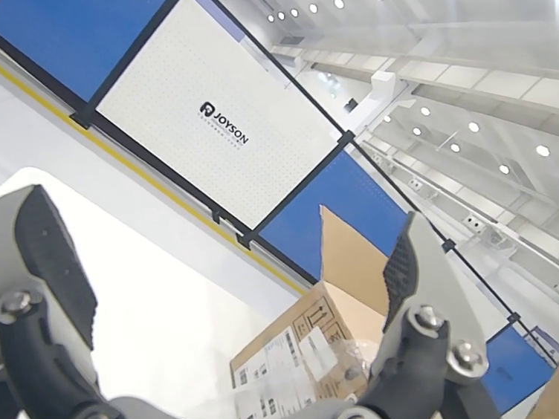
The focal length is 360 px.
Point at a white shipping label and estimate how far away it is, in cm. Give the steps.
Pixel: (318, 355)
Opposite edges: (306, 335), (328, 372)
Span in the image = √((328 - 306)² + (372 - 335)²) = 43 px
Real span ≈ 4.4 cm
Depth = focal length × real span / span in the image = 360 × 4.4 / 43 = 36.8 cm
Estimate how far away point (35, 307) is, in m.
0.074
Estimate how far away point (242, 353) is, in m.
0.435
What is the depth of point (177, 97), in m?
2.343
